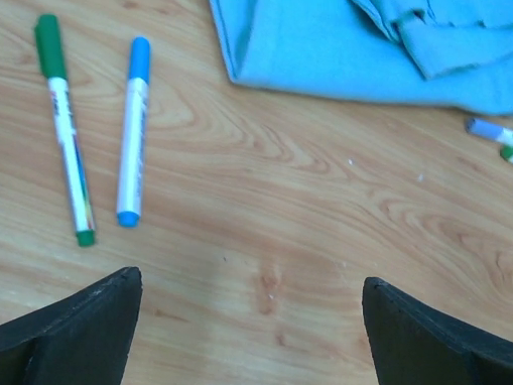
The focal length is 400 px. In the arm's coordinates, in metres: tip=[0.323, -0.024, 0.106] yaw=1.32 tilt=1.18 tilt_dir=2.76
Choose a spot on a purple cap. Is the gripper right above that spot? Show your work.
Purple cap: pixel (478, 127)
Spot straight below the gripper: (200, 305)
Gap right in the picture ≈ 0.228 m
Gap up in the picture ≈ 0.163 m
Picture right, in the arm's axes = (cos(yaw), sin(yaw)) = (cos(1.32), sin(1.32)) = (0.248, 0.969)
Picture up, in the arm's axes = (-sin(yaw), cos(yaw)) = (-0.969, 0.248)
Move = gap right · picture right + gap up · picture up = 0.228 · (0.248, 0.969) + 0.163 · (-0.969, 0.248) = (-0.101, 0.261) m
New position = tip + move = (0.323, -0.024) + (-0.101, 0.261) = (0.222, 0.237) m
Length of the move = √((-0.101)² + 0.261²) = 0.280 m
Lined up (within 0.02 m)? 0.280 ≥ 0.02, so no
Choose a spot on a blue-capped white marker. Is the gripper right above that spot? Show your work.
Blue-capped white marker: pixel (132, 152)
Spot straight below the gripper: (200, 305)
Gap right in the picture ≈ -0.049 m
Gap up in the picture ≈ 0.084 m
Picture right, in the arm's axes = (cos(yaw), sin(yaw)) = (cos(1.32), sin(1.32)) = (0.248, 0.969)
Picture up, in the arm's axes = (-sin(yaw), cos(yaw)) = (-0.969, 0.248)
Move = gap right · picture right + gap up · picture up = -0.049 · (0.248, 0.969) + 0.084 · (-0.969, 0.248) = (-0.094, -0.027) m
New position = tip + move = (0.323, -0.024) + (-0.094, -0.027) = (0.229, -0.051) m
Length of the move = √((-0.094)² + (-0.027)²) = 0.098 m
Lined up (within 0.02 m)? 0.098 ≥ 0.02, so no
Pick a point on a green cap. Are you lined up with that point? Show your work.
Green cap: pixel (47, 27)
Spot straight below the gripper: (200, 305)
Gap right in the picture ≈ -0.106 m
Gap up in the picture ≈ 0.153 m
Picture right, in the arm's axes = (cos(yaw), sin(yaw)) = (cos(1.32), sin(1.32)) = (0.248, 0.969)
Picture up, in the arm's axes = (-sin(yaw), cos(yaw)) = (-0.969, 0.248)
Move = gap right · picture right + gap up · picture up = -0.106 · (0.248, 0.969) + 0.153 · (-0.969, 0.248) = (-0.175, -0.065) m
New position = tip + move = (0.323, -0.024) + (-0.175, -0.065) = (0.148, -0.089) m
Length of the move = √((-0.175)² + (-0.065)²) = 0.187 m
Lined up (within 0.02 m)? 0.187 ≥ 0.02, so no
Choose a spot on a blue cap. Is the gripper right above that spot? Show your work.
Blue cap: pixel (139, 57)
Spot straight below the gripper: (200, 305)
Gap right in the picture ≈ -0.053 m
Gap up in the picture ≈ 0.149 m
Picture right, in the arm's axes = (cos(yaw), sin(yaw)) = (cos(1.32), sin(1.32)) = (0.248, 0.969)
Picture up, in the arm's axes = (-sin(yaw), cos(yaw)) = (-0.969, 0.248)
Move = gap right · picture right + gap up · picture up = -0.053 · (0.248, 0.969) + 0.149 · (-0.969, 0.248) = (-0.158, -0.014) m
New position = tip + move = (0.323, -0.024) + (-0.158, -0.014) = (0.165, -0.038) m
Length of the move = √((-0.158)² + (-0.014)²) = 0.159 m
Lined up (within 0.02 m)? 0.159 ≥ 0.02, so no
